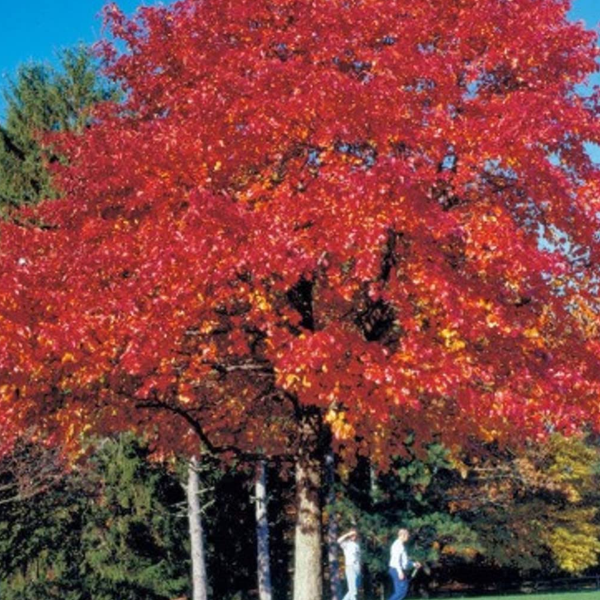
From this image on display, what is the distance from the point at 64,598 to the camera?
3214cm

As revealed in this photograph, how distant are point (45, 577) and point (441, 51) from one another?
2403cm

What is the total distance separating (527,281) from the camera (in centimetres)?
1346

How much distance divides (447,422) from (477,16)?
5.98 metres

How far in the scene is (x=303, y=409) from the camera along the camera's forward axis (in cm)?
1660

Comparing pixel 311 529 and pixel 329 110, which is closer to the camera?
pixel 329 110

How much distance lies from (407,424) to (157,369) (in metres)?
4.72

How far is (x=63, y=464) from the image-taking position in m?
22.1

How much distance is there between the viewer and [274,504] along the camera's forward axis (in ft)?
137

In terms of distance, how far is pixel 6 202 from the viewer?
32.2 metres

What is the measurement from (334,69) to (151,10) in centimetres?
376

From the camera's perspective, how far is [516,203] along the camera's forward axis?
1527 cm

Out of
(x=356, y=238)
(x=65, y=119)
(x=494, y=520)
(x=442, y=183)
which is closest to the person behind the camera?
(x=356, y=238)

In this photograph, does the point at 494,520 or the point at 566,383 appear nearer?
the point at 566,383

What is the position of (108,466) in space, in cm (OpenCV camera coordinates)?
(-643, 561, 3543)

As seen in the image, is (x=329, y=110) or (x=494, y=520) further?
(x=494, y=520)

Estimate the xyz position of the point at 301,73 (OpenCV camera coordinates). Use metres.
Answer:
(0.02, -2.96, 13.61)

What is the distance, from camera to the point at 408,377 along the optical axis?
12319 mm

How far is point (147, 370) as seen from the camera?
13272 millimetres

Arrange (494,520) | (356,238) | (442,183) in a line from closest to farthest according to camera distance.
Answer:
(356,238) < (442,183) < (494,520)

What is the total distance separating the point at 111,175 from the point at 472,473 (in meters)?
27.4

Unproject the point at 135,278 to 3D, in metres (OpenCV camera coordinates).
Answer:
(-2.08, -0.28, 13.18)

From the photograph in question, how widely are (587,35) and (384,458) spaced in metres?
7.04
